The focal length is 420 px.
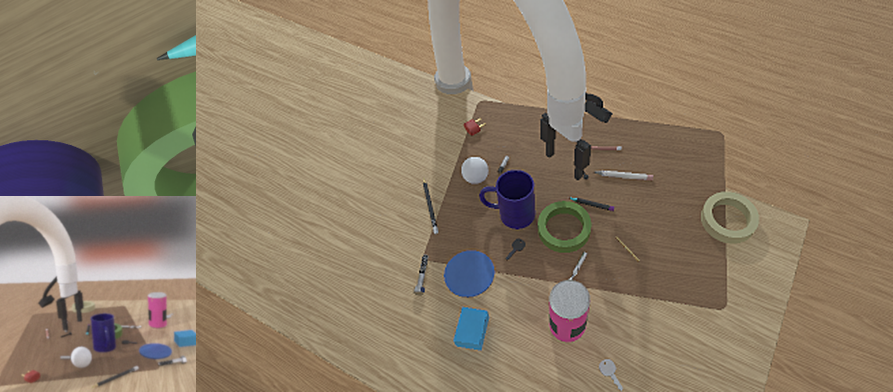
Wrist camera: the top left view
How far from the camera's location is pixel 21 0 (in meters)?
0.15

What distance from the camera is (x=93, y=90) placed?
18.9cm

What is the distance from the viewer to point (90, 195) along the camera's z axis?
21.2 cm

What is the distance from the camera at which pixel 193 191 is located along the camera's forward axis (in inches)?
9.60

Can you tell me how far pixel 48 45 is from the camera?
0.546 ft

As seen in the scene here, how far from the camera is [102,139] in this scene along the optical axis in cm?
21.9

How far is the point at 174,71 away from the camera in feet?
0.61
